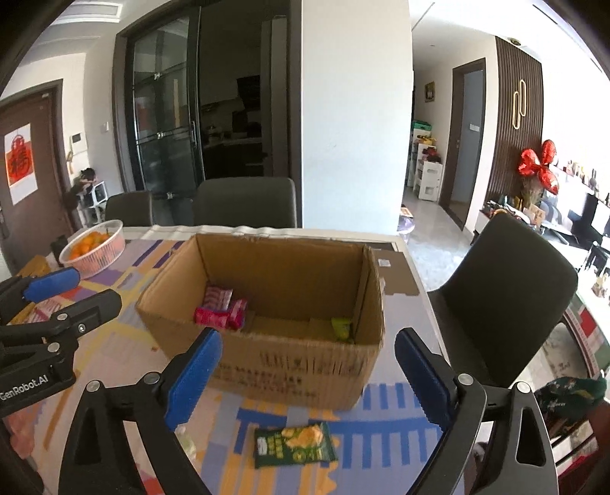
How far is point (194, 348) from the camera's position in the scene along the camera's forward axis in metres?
0.087

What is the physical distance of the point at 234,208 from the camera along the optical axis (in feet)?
2.405

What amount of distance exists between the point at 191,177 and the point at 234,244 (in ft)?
5.069

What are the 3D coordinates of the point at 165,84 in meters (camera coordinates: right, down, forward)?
(-1.018, -1.266, 1.073)

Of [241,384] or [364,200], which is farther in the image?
[364,200]

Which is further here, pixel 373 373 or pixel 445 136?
pixel 445 136

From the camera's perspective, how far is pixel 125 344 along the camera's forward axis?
29.6 cm

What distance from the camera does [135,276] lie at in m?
0.454

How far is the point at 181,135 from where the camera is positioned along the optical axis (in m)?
1.307

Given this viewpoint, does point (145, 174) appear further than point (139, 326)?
Yes

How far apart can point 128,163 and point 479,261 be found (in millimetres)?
2313

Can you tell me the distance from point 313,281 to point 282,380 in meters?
0.140

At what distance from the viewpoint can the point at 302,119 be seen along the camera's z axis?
1086 mm

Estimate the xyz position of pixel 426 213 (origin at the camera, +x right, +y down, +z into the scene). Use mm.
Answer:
(1491, -615, 2681)

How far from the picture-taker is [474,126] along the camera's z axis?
2.161 metres

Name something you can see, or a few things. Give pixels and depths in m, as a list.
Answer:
- dark green snack bag (296, 444): 0.197 m
- small yellow-green packet (340, 327): 0.322 m

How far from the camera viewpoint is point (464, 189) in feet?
8.543

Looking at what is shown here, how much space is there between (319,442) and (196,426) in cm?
14.8
